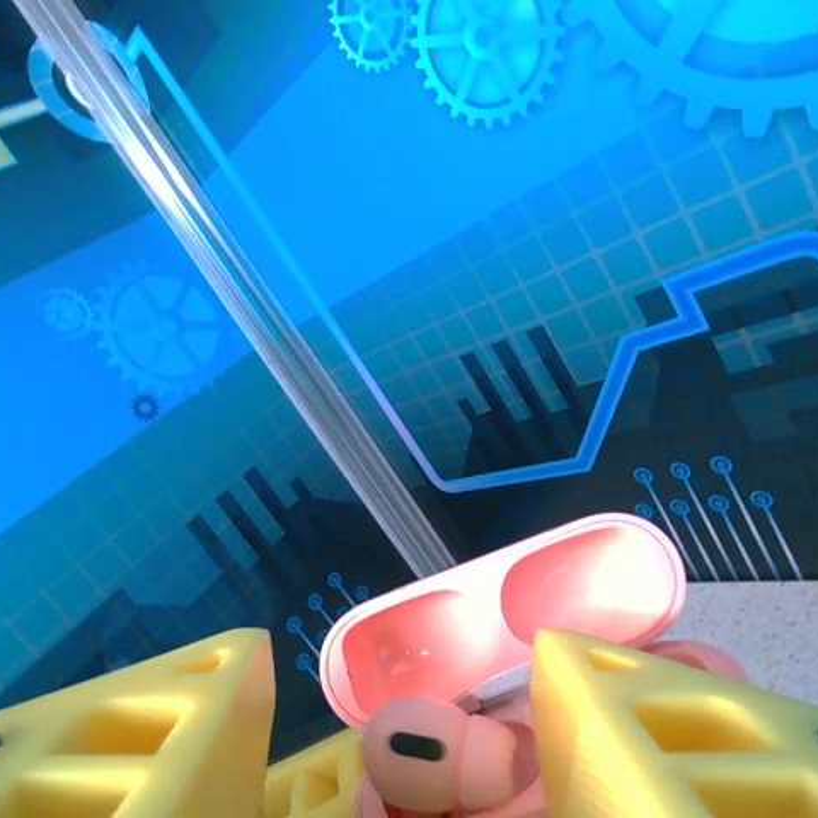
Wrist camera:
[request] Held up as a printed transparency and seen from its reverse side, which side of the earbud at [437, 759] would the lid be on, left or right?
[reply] Left.
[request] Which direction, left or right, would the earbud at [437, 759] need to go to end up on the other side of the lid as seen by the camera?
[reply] Right.
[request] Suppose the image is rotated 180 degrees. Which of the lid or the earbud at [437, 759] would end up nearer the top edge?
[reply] The earbud.
